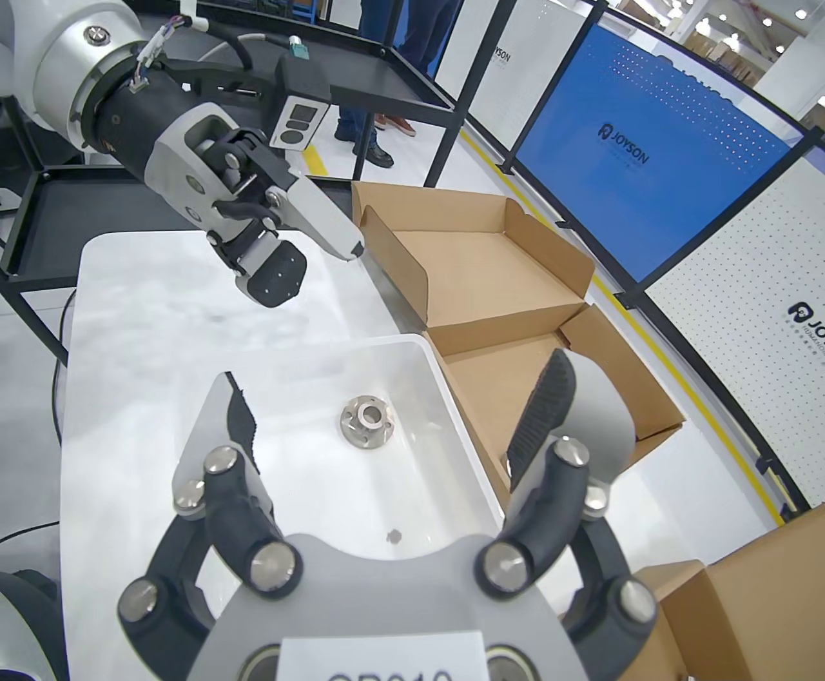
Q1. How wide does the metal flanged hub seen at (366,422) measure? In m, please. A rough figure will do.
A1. ~0.05 m

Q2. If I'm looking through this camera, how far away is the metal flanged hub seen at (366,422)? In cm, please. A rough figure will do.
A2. ~32 cm

